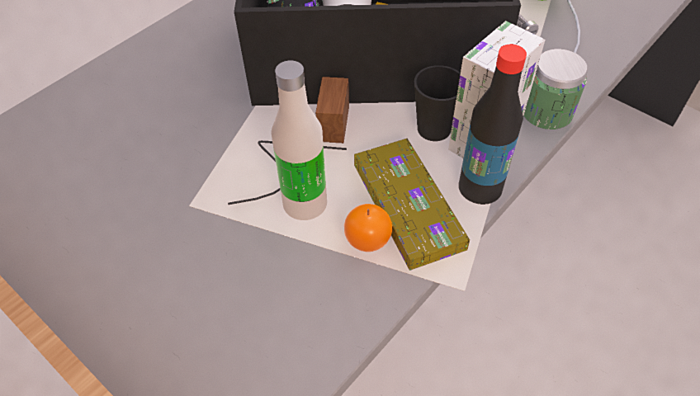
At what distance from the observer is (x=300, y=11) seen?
0.826 m

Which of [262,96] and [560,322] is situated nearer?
[262,96]

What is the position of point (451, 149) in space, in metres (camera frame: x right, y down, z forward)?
(0.145, -0.069, 0.893)

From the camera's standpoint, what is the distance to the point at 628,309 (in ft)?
5.840

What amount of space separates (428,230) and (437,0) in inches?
20.23

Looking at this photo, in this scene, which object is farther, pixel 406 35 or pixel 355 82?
pixel 355 82

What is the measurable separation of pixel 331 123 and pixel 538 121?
302 mm

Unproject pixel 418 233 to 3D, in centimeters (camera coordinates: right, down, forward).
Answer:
(8.5, 4.4, 77.9)

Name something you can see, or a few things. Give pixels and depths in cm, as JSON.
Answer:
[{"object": "bottle", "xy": [494, 130], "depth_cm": 72.8}, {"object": "block", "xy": [333, 109], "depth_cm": 86.7}]

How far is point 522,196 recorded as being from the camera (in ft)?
6.676

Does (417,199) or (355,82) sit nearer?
(417,199)

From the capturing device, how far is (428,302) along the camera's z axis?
1.804 meters

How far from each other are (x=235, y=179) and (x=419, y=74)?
0.965ft

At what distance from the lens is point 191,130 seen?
930 mm

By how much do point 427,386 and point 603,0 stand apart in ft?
3.403

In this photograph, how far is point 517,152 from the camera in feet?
2.935

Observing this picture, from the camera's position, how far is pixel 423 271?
774 mm

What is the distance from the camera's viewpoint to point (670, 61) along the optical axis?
2.071m
